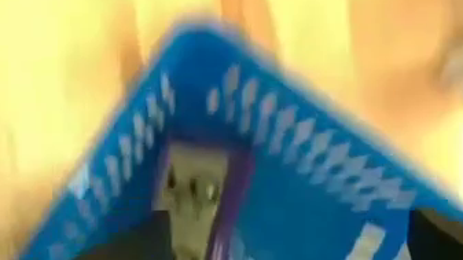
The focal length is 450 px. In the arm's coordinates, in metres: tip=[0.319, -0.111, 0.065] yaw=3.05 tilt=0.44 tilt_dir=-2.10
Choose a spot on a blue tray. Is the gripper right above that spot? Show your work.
Blue tray: at (338, 230)
Going straight down, the gripper lands at: (247, 207)
Offset right in the picture ≈ 0.036 m
Offset up in the picture ≈ -0.009 m
Picture right, in the arm's axes = (cos(yaw), sin(yaw)) = (cos(3.05), sin(3.05)) = (-0.996, 0.091)
Picture up, in the arm's axes = (-sin(yaw), cos(yaw)) = (-0.091, -0.996)
Move = offset right * picture right + offset up * picture up = 0.036 * (-0.996, 0.091) + (-0.009) * (-0.091, -0.996) = (-0.035, 0.012) m
New position = tip + move = (0.319, -0.111) + (-0.035, 0.012) = (0.284, -0.099) m
Distance to move = sqrt((-0.035)^2 + 0.012^2) = 0.037 m
Lined up (within 0.02 m)? 0.037 >= 0.02, so no
